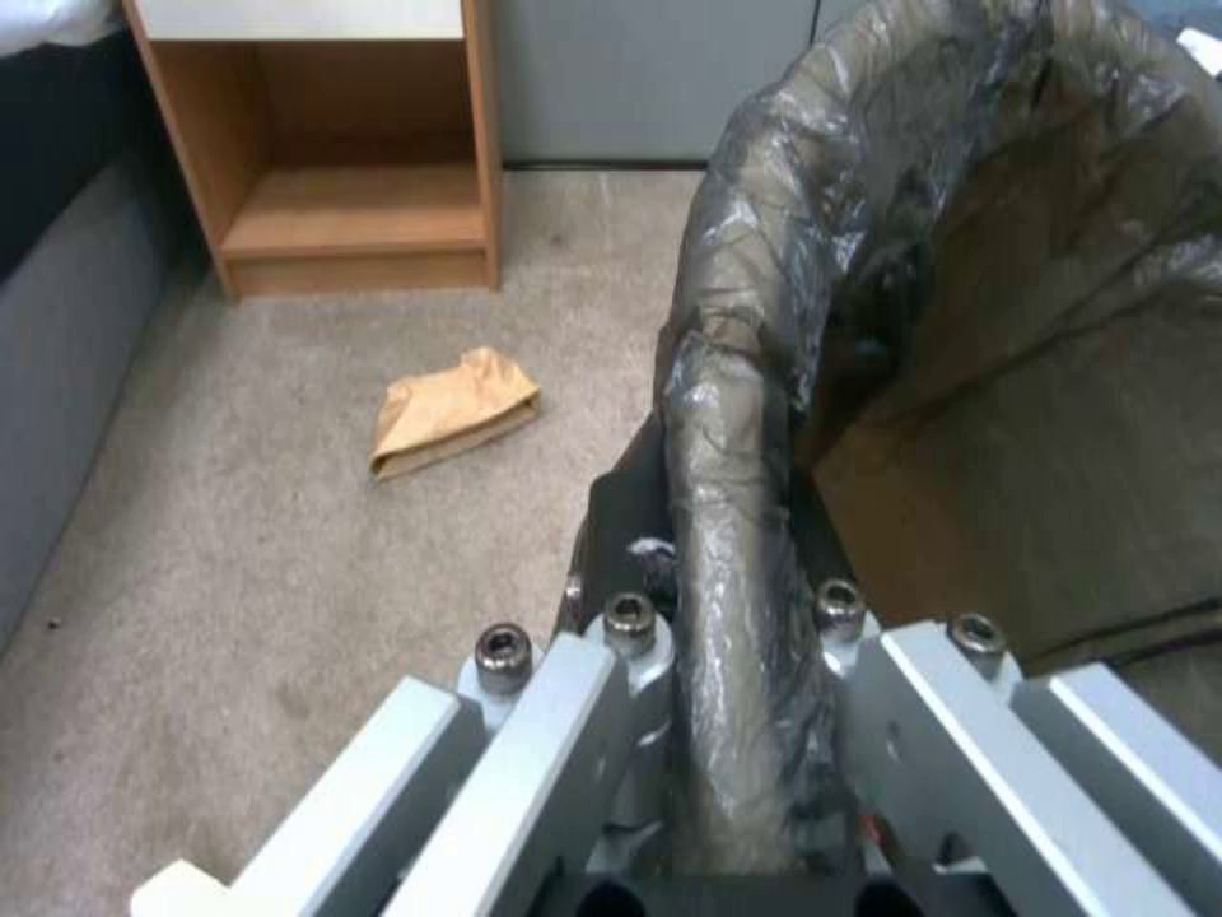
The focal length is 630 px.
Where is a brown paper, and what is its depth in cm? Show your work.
Location: (439, 415)
Edge pixels: (376, 437), (527, 377)
Size in pixels = √((527 - 376)² + (437 - 377)²) = 162 px
True size ≈ 17.8 cm
Distance from the camera = focal length · true size / size in pixels = 630 · 17.8 / 162 = 69.2 cm
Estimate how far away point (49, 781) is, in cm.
51.4
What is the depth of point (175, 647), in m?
0.59
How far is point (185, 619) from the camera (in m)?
0.60
